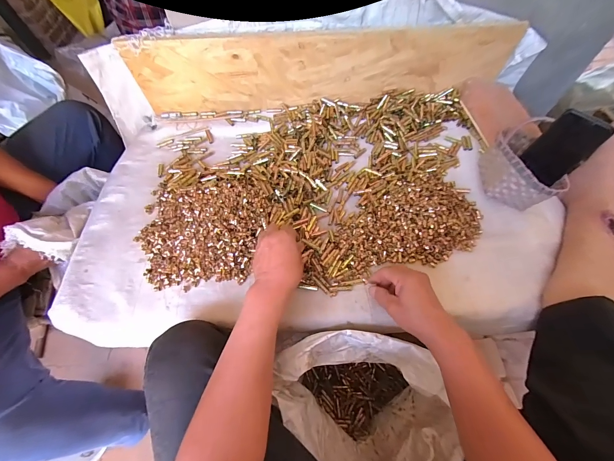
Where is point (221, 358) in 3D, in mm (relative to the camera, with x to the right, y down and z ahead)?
(-109, 164, 354)

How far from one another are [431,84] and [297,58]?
0.349 metres

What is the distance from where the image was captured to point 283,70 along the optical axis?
26.14 inches

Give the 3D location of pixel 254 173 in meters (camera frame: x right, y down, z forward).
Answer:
(-0.120, -0.130, 0.630)

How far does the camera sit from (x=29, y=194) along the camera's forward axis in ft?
2.290

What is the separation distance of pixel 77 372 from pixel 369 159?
1.043 m

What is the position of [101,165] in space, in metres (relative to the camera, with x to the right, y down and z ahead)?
(-0.586, -0.183, 0.788)

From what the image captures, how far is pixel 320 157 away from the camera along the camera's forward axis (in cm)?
66.8

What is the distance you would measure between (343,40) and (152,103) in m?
0.516

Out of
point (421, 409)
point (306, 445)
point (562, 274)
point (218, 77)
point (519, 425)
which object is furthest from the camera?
point (218, 77)

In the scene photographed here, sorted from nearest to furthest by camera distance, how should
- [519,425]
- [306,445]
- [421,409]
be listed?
[519,425]
[306,445]
[421,409]

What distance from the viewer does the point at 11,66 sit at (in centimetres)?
96.1

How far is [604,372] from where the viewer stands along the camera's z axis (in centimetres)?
33.8

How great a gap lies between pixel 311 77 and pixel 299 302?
550 millimetres

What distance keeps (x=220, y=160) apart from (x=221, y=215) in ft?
0.720

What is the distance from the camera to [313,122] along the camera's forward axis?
27.23 inches

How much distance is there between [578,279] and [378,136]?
0.477m

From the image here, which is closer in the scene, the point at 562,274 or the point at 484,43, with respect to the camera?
the point at 562,274

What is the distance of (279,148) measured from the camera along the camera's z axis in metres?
0.687

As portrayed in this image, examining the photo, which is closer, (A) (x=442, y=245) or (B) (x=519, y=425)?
(B) (x=519, y=425)

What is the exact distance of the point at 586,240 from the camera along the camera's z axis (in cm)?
48.9

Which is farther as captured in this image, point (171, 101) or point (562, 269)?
point (171, 101)

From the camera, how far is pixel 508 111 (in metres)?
0.659
